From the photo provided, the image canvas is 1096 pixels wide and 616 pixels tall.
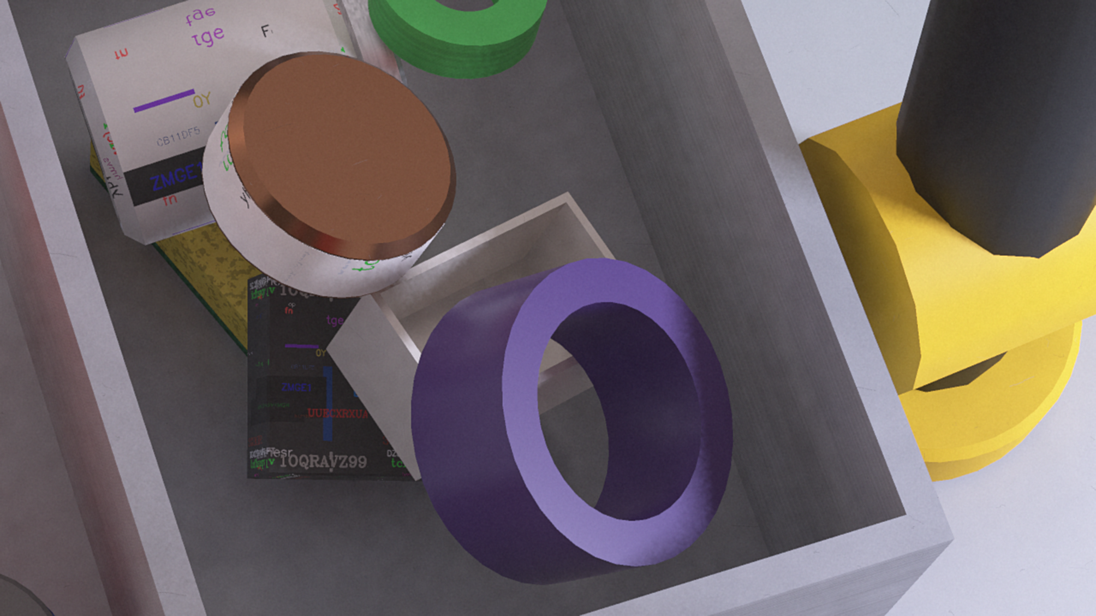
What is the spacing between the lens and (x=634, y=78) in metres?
1.275

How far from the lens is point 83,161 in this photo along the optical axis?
1.293m

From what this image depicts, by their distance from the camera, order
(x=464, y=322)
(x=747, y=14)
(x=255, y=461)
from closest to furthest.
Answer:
(x=464, y=322) < (x=255, y=461) < (x=747, y=14)

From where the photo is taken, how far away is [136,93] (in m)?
1.180

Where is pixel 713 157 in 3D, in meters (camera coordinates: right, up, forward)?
(0.061, 0.055, 1.207)

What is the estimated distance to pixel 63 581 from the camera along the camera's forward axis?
1236 mm

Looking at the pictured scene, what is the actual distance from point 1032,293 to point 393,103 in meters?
0.236

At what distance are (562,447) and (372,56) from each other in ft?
0.598

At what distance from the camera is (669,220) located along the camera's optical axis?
4.208ft

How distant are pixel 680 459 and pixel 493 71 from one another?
0.156m

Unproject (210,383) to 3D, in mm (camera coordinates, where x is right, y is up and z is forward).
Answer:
(-130, -29, 1268)

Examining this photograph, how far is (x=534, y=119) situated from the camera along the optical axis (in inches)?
52.21

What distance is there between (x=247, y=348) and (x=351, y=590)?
100 millimetres

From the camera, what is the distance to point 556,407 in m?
1.285

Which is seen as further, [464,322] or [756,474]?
[756,474]

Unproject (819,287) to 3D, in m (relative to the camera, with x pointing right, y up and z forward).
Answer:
(0.093, 0.007, 1.136)

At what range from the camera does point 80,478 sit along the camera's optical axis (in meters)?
1.207

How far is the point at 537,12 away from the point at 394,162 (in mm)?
83

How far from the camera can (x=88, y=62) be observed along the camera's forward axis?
118.7cm

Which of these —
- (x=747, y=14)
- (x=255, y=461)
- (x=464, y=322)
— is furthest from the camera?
(x=747, y=14)

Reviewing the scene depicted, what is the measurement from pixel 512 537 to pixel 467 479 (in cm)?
2.5

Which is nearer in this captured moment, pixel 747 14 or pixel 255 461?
pixel 255 461
